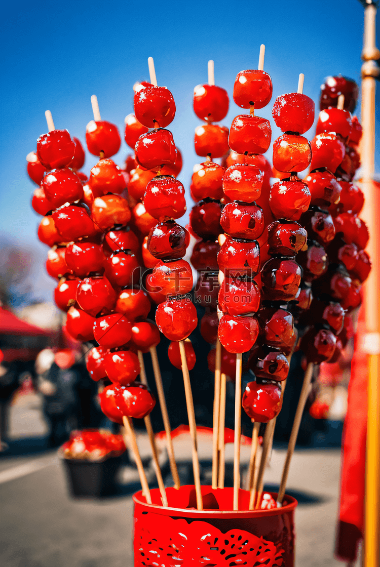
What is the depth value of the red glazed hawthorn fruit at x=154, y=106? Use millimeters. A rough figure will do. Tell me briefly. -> About 484 millimetres from the camera.
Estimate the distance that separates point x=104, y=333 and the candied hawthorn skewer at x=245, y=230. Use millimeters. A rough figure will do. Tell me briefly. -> About 136 millimetres, straight-line.
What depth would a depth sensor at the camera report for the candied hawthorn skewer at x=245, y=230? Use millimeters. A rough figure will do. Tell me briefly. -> Roughly 465 millimetres.
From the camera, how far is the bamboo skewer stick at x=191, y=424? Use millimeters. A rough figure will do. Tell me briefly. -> About 505 millimetres from the camera.
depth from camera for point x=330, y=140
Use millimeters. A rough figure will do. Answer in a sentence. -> Point x=330, y=140 sits about 515 millimetres away.
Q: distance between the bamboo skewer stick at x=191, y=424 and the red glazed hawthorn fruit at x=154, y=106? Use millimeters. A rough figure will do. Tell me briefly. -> Estimated: 244 millimetres.
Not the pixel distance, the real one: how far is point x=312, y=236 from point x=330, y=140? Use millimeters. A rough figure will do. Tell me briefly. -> About 76 millimetres apart.
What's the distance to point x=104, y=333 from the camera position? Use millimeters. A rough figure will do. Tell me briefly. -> Looks like 503 millimetres.
